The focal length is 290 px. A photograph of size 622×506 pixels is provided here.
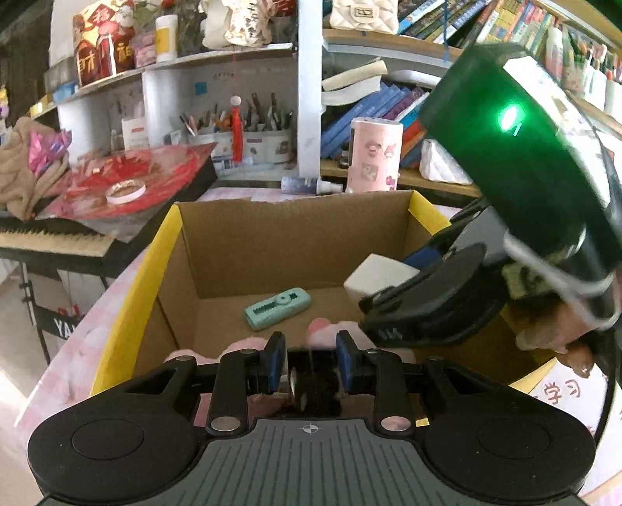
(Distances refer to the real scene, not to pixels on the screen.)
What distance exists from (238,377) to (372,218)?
0.755 ft

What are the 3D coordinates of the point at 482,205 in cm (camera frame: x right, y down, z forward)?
(11.1, -4.1, 16.4)

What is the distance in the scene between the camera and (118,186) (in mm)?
448

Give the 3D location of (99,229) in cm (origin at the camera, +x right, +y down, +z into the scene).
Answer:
(-32.7, -6.1, 35.7)

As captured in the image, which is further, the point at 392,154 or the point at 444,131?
the point at 392,154

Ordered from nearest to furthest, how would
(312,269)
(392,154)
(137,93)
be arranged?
(312,269) < (392,154) < (137,93)

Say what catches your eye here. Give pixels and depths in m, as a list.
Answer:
- blurred black clip (315, 385): 0.121 m

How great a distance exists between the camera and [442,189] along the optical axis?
538 millimetres

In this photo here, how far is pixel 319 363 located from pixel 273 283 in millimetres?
191

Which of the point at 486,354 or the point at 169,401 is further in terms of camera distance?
the point at 486,354

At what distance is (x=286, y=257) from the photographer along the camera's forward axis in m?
0.291

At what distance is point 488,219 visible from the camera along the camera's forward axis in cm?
13.3

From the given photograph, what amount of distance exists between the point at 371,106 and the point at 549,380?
1.892 ft

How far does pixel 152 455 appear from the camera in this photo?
0.044m

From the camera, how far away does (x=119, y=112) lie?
764mm

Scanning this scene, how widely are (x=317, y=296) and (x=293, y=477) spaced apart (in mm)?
274

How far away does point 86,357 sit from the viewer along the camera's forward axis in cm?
22.7

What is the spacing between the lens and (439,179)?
0.532 meters
